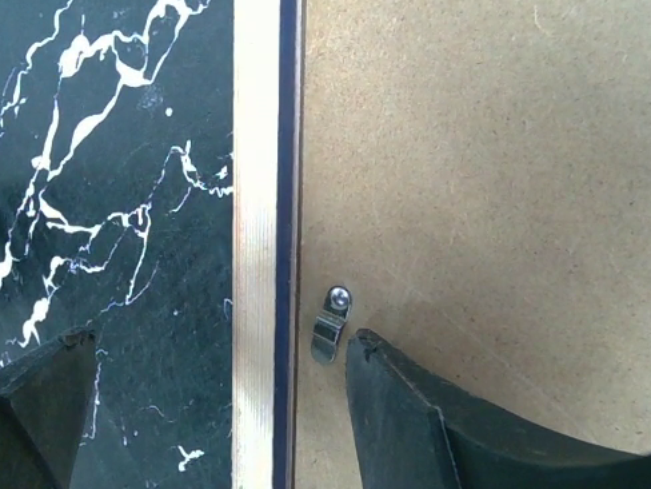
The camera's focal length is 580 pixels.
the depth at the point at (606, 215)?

Approximately 12.4 centimetres.

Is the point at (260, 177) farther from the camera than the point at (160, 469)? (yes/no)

No.

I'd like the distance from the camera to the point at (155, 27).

Approximately 19.5 centimetres.

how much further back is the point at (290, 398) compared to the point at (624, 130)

Approximately 4.5 centimetres.

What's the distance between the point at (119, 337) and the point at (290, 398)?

Approximately 9.0 centimetres.

